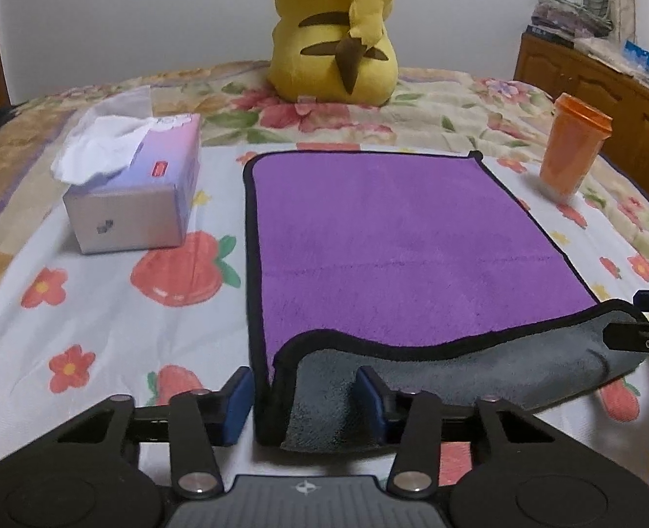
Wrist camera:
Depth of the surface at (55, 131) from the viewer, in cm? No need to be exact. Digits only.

45

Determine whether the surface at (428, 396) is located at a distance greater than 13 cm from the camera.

No

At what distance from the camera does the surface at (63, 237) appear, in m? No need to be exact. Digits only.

0.25

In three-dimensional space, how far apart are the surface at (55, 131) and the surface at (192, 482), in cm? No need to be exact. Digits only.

63

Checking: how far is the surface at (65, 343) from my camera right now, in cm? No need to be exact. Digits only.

18

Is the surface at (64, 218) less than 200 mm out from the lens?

No

